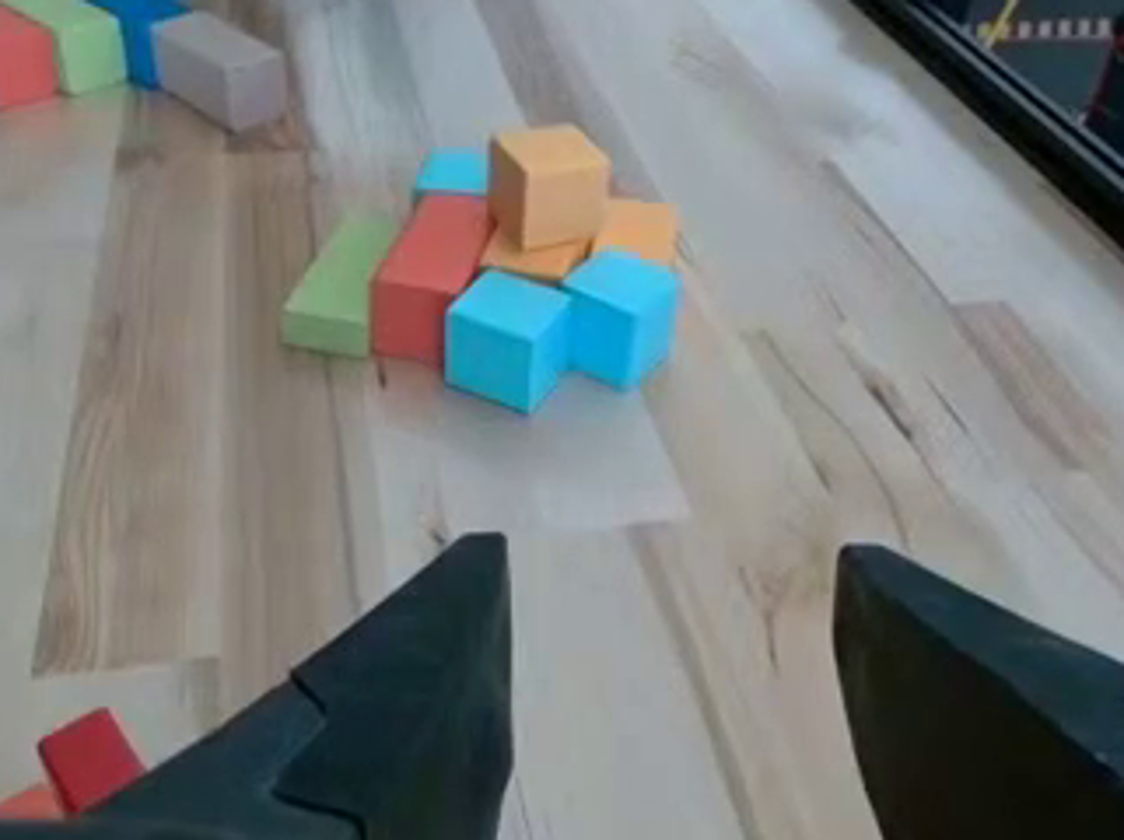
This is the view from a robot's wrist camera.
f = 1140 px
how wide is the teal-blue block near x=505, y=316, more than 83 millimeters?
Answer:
no
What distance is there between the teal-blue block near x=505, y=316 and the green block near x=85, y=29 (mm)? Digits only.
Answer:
280
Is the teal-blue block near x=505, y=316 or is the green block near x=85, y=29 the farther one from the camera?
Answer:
green block
